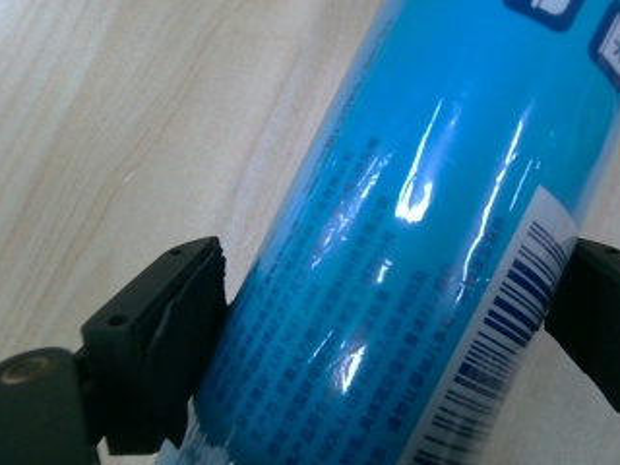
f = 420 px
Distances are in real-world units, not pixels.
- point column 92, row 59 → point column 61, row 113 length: 20 mm
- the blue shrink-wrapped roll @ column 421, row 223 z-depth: 67 mm
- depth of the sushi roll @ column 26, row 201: Not visible
